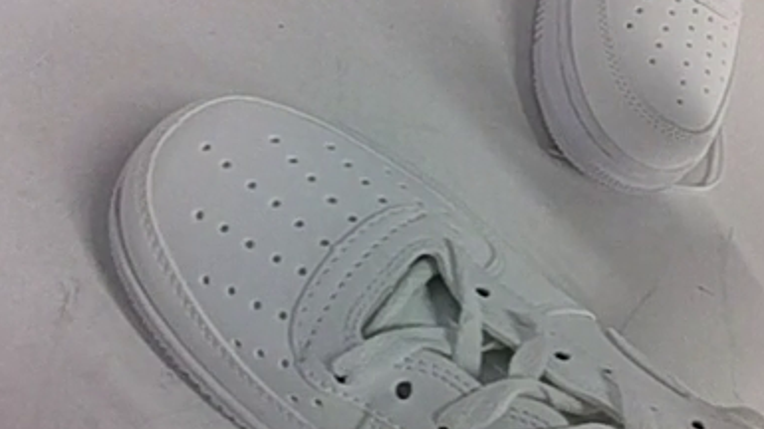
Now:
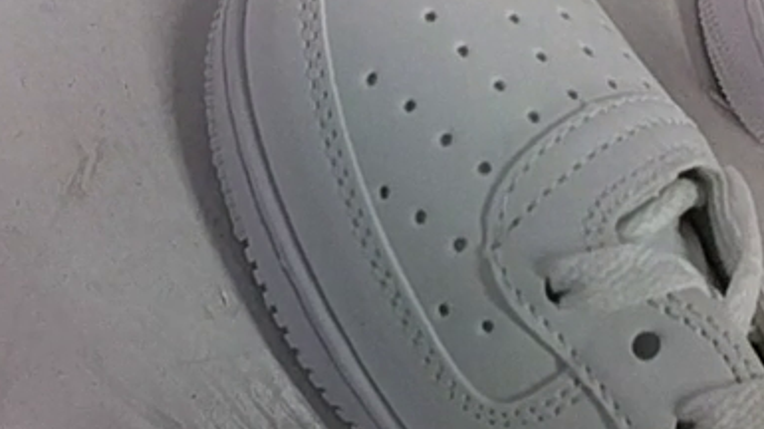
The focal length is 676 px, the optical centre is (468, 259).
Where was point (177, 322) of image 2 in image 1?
[141, 392]
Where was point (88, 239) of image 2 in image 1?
[77, 345]
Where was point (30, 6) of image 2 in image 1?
[14, 193]
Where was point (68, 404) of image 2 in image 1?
out of view
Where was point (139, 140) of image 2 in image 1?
[101, 275]
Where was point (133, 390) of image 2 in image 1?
out of view
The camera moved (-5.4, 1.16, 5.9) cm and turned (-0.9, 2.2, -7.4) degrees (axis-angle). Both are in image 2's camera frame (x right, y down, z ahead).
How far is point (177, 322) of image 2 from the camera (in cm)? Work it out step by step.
Match in image 1: (141, 392)
Lens distortion: too large to triangulate
Depth by eye ≈ 13.0 cm
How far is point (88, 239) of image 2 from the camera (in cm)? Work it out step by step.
Match in image 1: (77, 345)
Lens distortion: too large to triangulate
Depth by eye ≈ 12.2 cm
